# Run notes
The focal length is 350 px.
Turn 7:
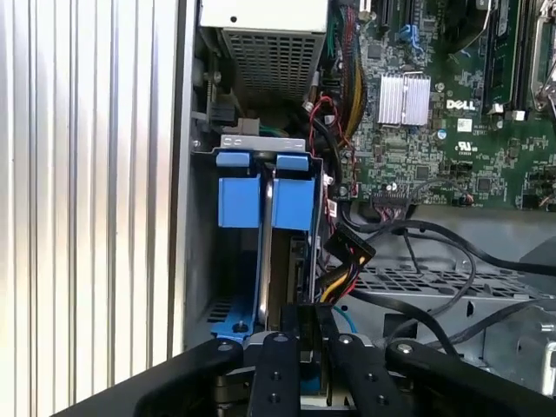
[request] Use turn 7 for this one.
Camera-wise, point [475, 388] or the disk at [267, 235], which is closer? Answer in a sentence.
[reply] From the camera's viewpoint, the closer of point [475, 388] and the disk at [267, 235] is point [475, 388].
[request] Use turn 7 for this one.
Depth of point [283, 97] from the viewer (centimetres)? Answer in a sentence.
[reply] The camera is separated from point [283, 97] by 28.2 centimetres.
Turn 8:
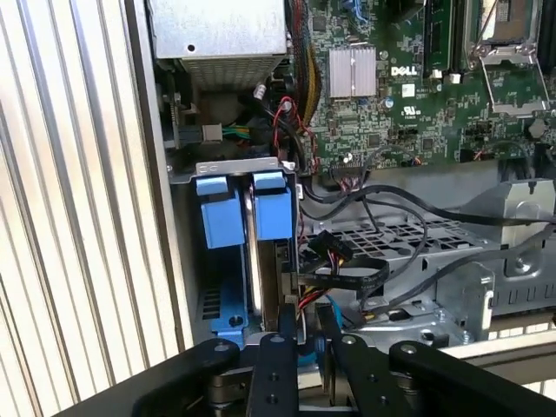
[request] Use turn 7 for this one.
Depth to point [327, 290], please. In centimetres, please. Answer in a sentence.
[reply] The distance between the lens and point [327, 290] is 20.0 centimetres.
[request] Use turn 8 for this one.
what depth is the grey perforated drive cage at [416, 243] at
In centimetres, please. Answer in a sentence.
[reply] The grey perforated drive cage at [416, 243] has a depth from the camera of 31.0 centimetres.
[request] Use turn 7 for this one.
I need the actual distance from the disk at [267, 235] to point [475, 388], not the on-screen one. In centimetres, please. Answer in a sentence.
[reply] The real-world distance between the disk at [267, 235] and point [475, 388] is approximately 12.3 centimetres.
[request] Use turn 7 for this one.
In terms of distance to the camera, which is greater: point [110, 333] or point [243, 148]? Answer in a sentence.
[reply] Of point [110, 333] and point [243, 148], the more remote from the camera is point [110, 333].
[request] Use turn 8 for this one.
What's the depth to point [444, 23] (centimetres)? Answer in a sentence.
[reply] Point [444, 23] lies at roughly 30.4 centimetres from the camera.
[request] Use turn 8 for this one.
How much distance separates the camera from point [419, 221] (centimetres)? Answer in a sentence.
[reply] The picture puts point [419, 221] at a depth of 37.2 centimetres.
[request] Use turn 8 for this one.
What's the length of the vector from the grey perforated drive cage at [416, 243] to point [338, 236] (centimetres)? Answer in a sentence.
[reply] The distance separating the grey perforated drive cage at [416, 243] and point [338, 236] is roughly 7.3 centimetres.
